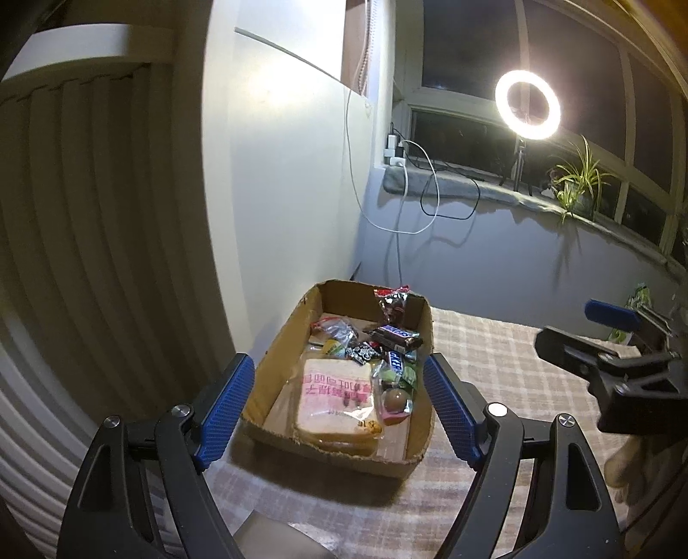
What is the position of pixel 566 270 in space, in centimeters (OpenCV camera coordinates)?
(78.2, -5.3, 65.7)

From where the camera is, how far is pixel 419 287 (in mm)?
888

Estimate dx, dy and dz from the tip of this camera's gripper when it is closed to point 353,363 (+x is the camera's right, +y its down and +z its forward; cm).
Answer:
(1.7, 5.5, 16.6)

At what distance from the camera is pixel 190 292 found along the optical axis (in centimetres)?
24.6

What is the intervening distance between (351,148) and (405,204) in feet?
0.97

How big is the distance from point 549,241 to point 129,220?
1008 millimetres

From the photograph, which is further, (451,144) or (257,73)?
(451,144)

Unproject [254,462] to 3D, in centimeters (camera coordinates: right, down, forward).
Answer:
(-8.3, 17.3, 20.8)

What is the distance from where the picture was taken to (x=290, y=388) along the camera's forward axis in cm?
29.4

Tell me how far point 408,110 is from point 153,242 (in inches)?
57.66

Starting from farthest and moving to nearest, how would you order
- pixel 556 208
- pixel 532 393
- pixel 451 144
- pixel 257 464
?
pixel 451 144, pixel 556 208, pixel 532 393, pixel 257 464

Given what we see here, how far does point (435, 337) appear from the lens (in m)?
0.39

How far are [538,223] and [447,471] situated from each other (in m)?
0.78

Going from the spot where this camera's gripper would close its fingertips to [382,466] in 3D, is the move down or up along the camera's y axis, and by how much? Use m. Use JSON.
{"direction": "down", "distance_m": 0.107}

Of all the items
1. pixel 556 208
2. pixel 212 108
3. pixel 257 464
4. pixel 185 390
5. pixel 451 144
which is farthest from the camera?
pixel 451 144

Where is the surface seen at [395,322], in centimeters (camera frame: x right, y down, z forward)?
(8.0, 5.1, 36.7)

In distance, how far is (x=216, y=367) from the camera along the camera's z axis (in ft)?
1.00

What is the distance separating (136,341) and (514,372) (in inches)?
20.88

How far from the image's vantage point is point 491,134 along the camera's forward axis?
113.6 centimetres

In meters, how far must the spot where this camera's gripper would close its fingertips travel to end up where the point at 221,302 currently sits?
0.15

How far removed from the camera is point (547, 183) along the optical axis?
3.548ft

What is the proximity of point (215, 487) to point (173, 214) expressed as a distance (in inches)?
10.24

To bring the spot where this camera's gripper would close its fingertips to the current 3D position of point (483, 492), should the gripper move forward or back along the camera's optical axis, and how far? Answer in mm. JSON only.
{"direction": "back", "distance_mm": 89}

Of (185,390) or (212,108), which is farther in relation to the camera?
(185,390)

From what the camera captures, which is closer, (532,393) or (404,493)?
(404,493)

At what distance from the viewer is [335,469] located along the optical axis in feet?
0.69

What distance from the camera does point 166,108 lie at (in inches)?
5.82
